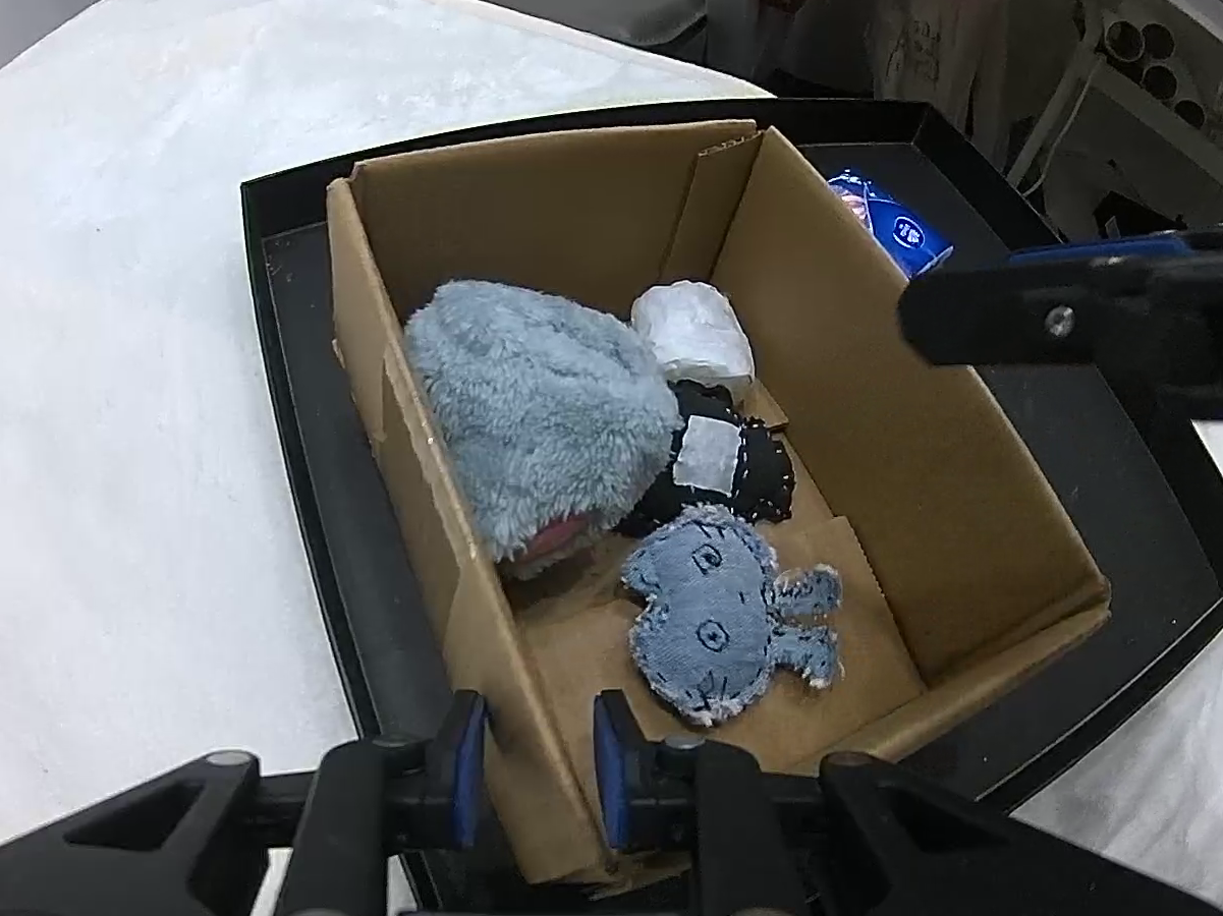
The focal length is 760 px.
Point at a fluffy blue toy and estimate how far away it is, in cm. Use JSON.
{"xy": [712, 636], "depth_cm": 21.8}
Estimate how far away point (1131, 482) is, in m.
0.300
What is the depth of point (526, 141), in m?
0.215
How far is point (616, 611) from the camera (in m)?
0.244
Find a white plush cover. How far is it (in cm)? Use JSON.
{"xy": [21, 571], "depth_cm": 24.1}
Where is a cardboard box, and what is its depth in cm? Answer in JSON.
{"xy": [971, 580], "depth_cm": 21.0}
